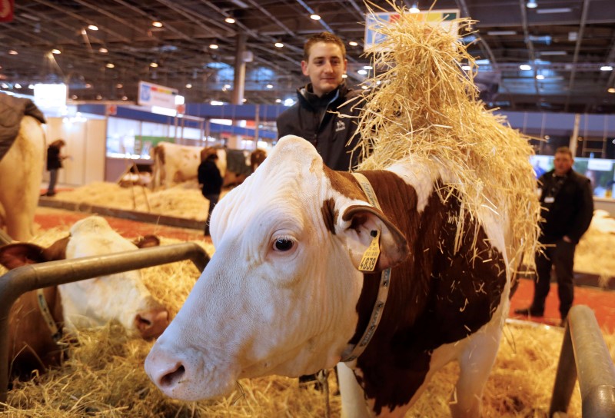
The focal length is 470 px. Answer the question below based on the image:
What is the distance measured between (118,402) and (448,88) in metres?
1.82

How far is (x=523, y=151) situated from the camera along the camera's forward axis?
250 cm

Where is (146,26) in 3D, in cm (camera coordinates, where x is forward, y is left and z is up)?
(1362, 466, 529)

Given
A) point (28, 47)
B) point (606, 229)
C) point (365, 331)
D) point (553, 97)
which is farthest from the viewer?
point (553, 97)

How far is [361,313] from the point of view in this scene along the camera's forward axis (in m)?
1.38

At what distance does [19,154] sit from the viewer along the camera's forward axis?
4062 millimetres

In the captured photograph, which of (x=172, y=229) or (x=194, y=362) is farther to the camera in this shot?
(x=172, y=229)

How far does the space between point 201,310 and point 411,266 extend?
72 cm

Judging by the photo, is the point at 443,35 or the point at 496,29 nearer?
the point at 443,35

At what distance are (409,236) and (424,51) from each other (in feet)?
2.81

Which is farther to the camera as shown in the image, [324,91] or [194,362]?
[324,91]

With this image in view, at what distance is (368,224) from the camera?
1235 mm

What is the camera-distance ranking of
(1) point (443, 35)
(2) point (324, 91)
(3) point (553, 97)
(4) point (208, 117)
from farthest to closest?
(3) point (553, 97) > (4) point (208, 117) > (2) point (324, 91) > (1) point (443, 35)

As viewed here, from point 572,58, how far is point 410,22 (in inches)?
621

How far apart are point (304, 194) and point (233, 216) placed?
20 cm

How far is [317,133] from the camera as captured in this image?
2.56m

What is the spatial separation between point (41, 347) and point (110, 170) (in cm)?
1408

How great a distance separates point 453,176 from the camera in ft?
5.76

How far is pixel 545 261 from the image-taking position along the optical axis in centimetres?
528

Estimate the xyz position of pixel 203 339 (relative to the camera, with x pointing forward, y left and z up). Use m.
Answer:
(1.11, 0.25, -0.31)

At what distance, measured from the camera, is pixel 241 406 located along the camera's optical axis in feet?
6.80

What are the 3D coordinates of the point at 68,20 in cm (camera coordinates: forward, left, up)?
(1249, 636, 501)

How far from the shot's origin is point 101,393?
1811 millimetres
